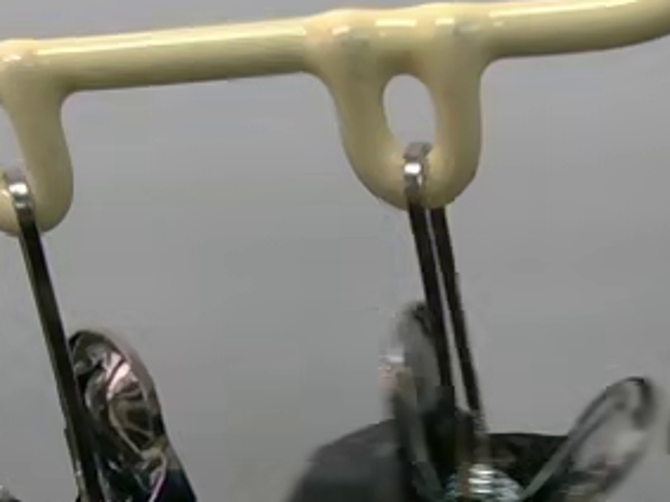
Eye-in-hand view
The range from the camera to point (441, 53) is 0.12 m.
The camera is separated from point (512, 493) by 0.10 m.
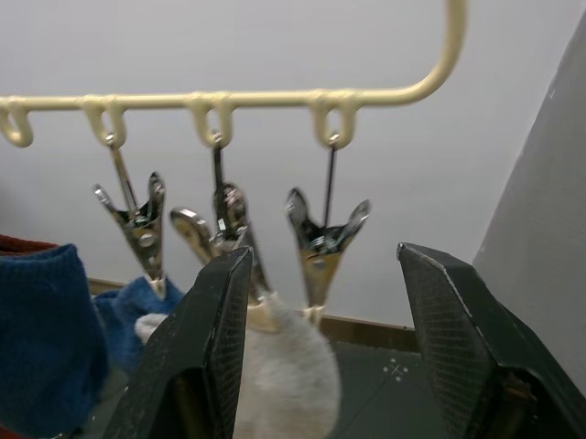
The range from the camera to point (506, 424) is 0.06 m.
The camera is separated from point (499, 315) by 0.07 m.
